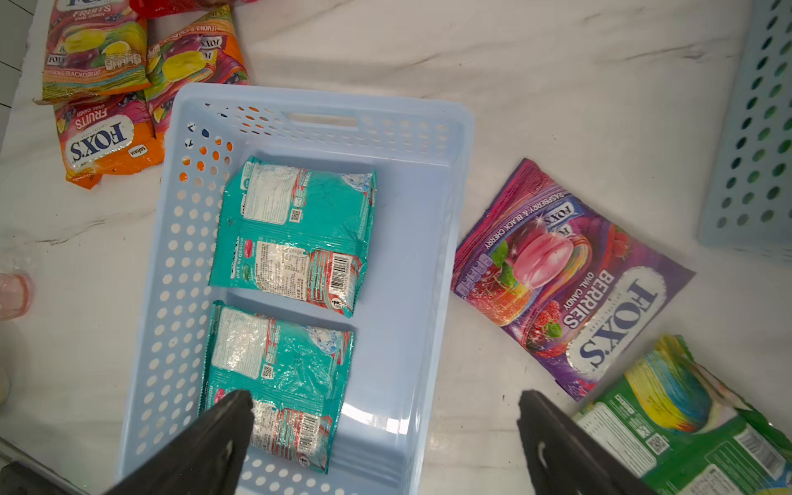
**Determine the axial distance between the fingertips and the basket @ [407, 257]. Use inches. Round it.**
7 inches.

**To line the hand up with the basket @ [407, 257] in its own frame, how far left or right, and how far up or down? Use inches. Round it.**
The alignment correction needed for the basket @ [407, 257] in the gripper's frame is 1 inch right and 2 inches down.

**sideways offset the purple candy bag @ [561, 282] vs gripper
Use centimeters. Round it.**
Roughly 15 centimeters right for the purple candy bag @ [561, 282].

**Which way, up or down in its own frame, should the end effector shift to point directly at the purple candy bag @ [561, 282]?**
For pointing at the purple candy bag @ [561, 282], the required vertical shift in the end effector's frame is down.

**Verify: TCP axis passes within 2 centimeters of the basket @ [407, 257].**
No

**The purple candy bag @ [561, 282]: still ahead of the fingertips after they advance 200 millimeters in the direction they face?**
No

